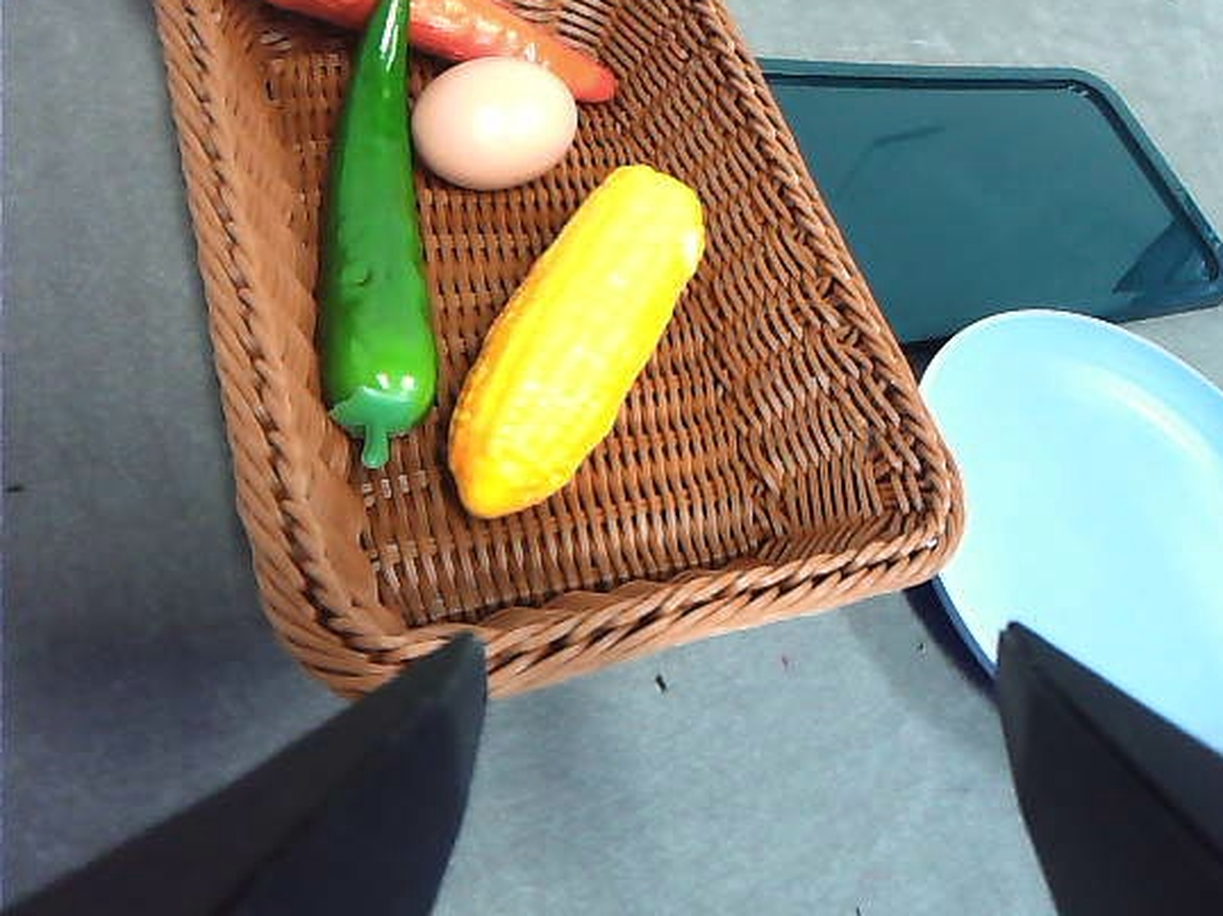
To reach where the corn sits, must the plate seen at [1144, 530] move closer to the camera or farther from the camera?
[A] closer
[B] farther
A
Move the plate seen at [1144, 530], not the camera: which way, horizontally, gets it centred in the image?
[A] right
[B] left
B
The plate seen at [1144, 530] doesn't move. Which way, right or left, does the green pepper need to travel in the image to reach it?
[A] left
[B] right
B
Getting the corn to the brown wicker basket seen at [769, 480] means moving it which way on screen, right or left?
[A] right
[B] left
A
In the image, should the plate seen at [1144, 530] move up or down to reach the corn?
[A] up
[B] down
A
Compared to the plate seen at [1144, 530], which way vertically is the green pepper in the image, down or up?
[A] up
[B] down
A
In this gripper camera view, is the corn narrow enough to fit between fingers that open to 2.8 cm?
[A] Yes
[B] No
B
